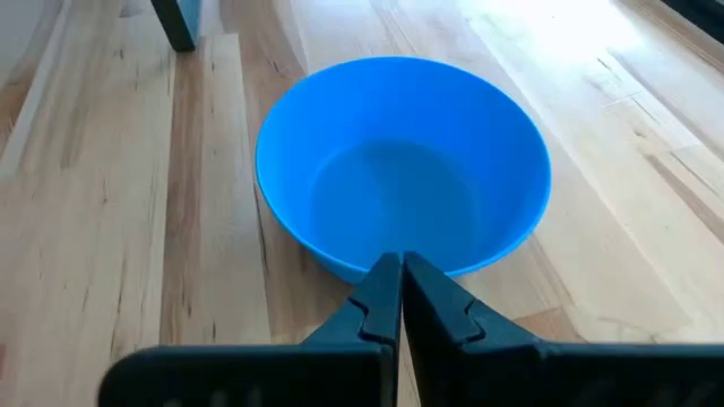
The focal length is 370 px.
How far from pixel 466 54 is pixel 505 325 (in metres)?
0.25

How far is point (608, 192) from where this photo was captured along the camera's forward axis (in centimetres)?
19.8

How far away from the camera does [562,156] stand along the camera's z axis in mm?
212

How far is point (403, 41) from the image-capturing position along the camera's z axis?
0.28 meters

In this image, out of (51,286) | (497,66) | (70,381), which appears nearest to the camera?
(70,381)

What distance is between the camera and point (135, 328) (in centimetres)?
15.0

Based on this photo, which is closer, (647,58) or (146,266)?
(146,266)

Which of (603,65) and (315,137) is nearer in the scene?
(315,137)

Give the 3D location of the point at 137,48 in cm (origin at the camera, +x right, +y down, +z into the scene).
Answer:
(-16.8, -11.3, 26.1)

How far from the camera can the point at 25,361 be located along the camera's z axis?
14.1 centimetres

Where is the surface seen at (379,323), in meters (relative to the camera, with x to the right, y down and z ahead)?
(0.002, 0.021, 0.064)

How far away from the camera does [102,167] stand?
198mm

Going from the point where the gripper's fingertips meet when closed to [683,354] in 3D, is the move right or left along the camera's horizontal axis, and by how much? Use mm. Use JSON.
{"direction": "right", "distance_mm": 19}

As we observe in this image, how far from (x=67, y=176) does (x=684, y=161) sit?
347 millimetres

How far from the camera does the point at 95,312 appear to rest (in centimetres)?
15.3

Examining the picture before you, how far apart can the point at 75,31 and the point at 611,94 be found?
1.277 feet

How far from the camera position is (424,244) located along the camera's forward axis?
172mm

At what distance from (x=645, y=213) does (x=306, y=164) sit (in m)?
0.18

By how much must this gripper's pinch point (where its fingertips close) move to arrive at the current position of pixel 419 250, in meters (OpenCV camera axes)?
(0.013, 0.003, 0.061)

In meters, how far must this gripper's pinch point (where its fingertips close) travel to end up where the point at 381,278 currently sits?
0.03

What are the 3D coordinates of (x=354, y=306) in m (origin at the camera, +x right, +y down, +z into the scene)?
(-0.003, 0.020, 0.071)

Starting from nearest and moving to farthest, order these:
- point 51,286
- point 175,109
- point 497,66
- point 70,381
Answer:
point 70,381 → point 51,286 → point 175,109 → point 497,66

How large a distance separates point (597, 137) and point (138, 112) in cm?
28.2

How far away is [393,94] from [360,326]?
0.503ft

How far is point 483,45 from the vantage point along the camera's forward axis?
0.903 ft

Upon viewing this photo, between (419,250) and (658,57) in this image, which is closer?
(419,250)

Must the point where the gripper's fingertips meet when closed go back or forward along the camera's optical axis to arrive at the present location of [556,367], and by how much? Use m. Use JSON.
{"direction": "back", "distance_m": 0.075}
